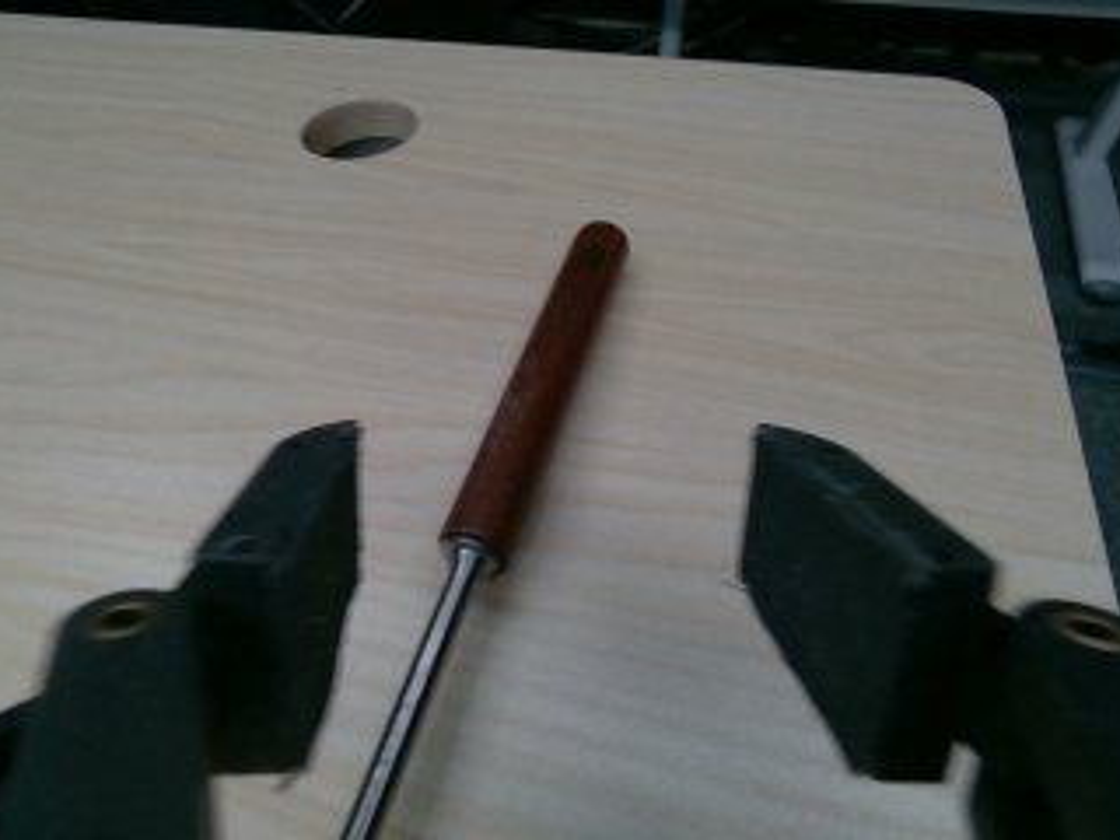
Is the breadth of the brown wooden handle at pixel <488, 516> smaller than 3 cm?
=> Yep
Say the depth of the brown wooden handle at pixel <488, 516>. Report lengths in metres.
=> 0.167 m
